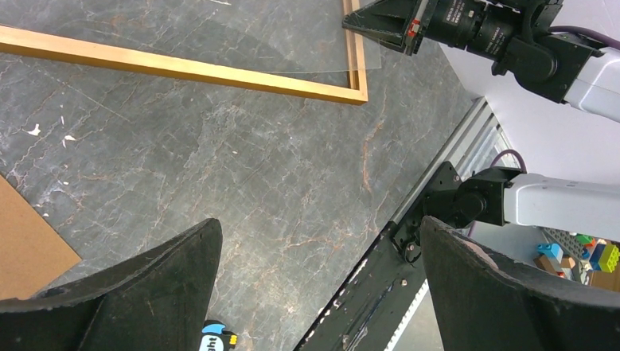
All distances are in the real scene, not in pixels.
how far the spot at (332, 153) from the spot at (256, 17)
Roughly 20.2 centimeters in a straight line.
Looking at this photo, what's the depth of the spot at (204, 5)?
Approximately 41.4 centimeters.
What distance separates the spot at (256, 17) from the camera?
The camera is 45.0 centimeters from the spot at (256, 17).
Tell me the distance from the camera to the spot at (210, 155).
The depth is 39.4 centimeters.
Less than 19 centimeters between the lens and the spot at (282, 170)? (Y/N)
N
